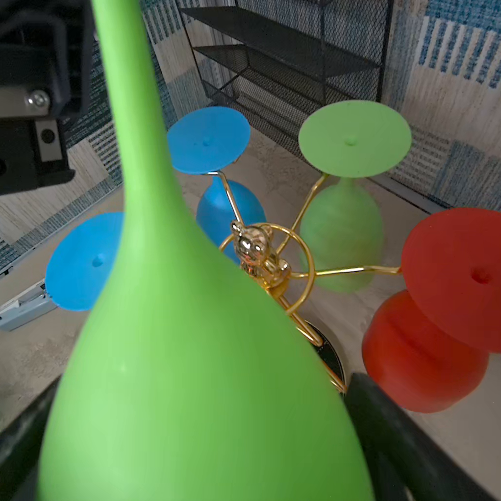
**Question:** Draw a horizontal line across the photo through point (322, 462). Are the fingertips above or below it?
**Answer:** above

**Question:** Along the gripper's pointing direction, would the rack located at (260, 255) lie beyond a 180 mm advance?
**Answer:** no

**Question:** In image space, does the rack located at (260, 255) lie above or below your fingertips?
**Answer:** above

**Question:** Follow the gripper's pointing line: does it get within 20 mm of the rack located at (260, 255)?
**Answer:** no

